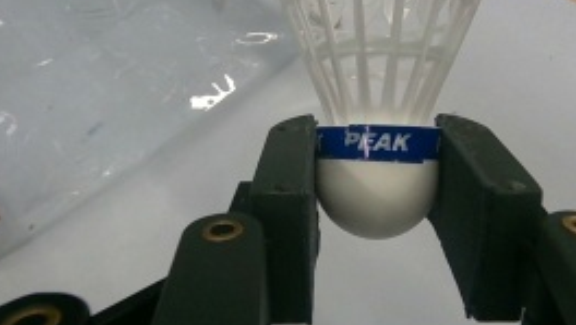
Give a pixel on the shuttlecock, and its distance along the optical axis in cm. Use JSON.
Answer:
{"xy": [376, 35], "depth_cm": 9.6}

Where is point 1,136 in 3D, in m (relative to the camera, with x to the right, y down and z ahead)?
(-0.167, -0.015, 0.297)

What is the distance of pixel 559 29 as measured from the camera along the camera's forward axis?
283 mm

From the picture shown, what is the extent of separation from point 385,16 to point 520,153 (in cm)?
18.7

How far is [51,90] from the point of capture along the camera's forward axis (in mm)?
309

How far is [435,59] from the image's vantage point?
0.321ft

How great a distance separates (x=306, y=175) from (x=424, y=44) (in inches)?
1.52

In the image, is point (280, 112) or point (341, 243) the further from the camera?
point (280, 112)

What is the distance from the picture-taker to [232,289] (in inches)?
2.49

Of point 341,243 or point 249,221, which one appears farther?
point 341,243

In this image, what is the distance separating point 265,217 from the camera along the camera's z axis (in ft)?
0.262

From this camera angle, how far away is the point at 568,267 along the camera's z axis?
6.1 cm

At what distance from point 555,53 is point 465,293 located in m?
0.249

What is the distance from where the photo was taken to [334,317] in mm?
221

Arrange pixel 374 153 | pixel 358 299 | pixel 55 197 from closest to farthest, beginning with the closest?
pixel 374 153 → pixel 358 299 → pixel 55 197

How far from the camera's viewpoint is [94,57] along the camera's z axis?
318 millimetres

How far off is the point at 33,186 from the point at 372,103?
0.775ft

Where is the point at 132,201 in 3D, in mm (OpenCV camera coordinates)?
(-83, 21, 265)
